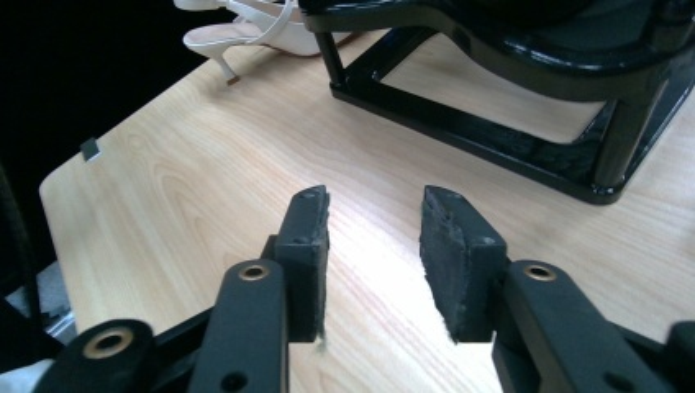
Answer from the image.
(1) I'd like the distance from the camera to point (304, 243). Use mm.
Solution: About 74 millimetres
(2) In terms of distance from the camera, by what margin does point (168, 262) exceed point (272, 329), in mm?
Solution: About 249 millimetres
(3) Point (338, 284) vs point (25, 362): is the first one farther from the camera? Return a boolean.
Solution: False
(4) If I'm looking through this camera, how far away is point (377, 205), in mm?
Solution: About 274 millimetres
